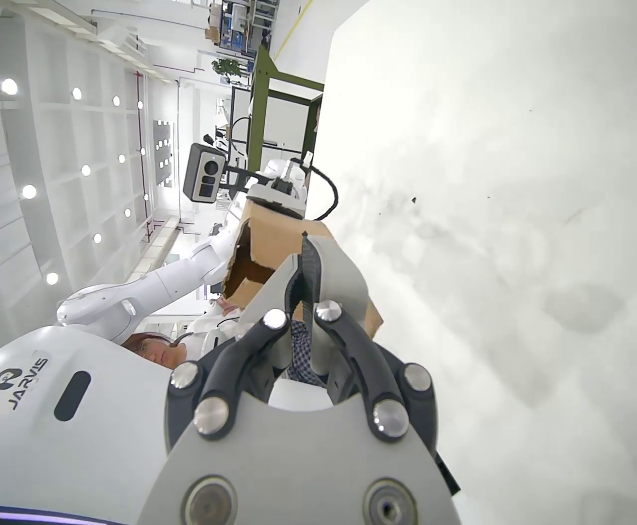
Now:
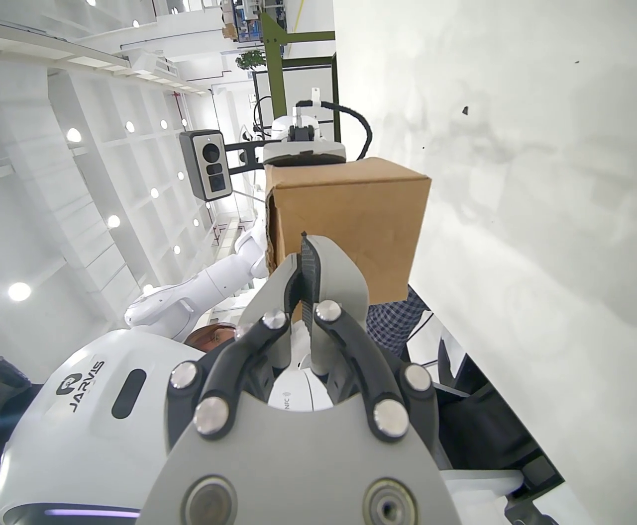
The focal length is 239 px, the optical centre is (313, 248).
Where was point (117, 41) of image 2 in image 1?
[90, 4]
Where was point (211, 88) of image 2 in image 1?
[179, 80]
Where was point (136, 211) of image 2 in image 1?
[58, 186]
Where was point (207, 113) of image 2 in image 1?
[168, 103]
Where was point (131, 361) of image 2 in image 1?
[76, 361]
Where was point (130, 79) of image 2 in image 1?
[92, 46]
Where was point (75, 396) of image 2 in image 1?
[15, 393]
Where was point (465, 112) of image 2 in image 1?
[413, 201]
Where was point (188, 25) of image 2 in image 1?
[171, 14]
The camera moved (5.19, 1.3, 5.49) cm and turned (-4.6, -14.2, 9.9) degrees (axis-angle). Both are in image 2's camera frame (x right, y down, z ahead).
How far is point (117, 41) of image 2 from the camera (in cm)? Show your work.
Same point in image 1: (90, 4)
Lens distortion: too large to triangulate
Depth ≈ 372.8 cm
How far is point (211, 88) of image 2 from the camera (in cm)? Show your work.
Same point in image 1: (179, 80)
Lens distortion: too large to triangulate
Depth ≈ 583.7 cm
